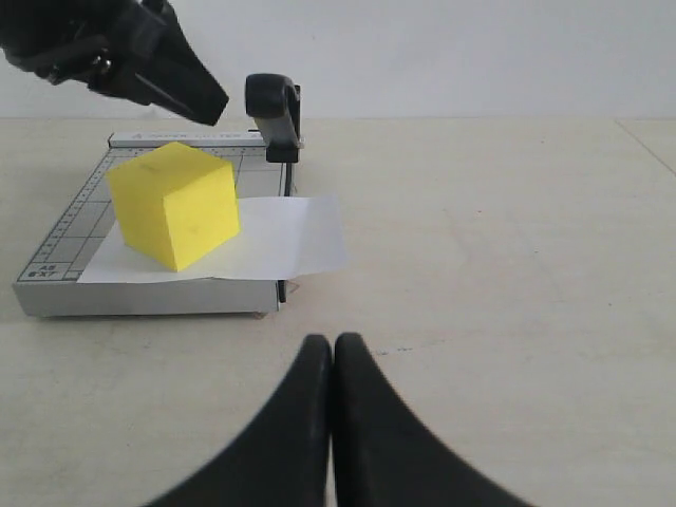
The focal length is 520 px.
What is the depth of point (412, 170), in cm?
56.2
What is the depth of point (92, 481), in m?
0.284
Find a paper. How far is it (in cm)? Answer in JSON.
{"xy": [289, 238], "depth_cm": 39.7}
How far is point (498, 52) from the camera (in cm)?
62.6
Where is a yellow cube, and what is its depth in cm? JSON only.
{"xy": [174, 195], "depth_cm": 33.7}
